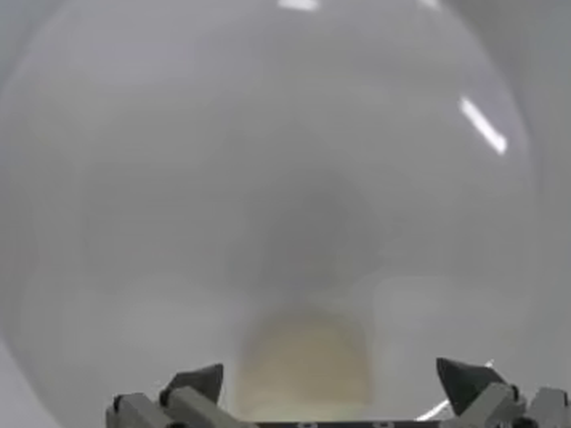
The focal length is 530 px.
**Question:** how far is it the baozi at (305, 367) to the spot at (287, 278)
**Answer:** 5 centimeters

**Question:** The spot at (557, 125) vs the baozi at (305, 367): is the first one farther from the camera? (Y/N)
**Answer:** Y

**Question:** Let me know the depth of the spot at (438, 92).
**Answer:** 32 centimeters

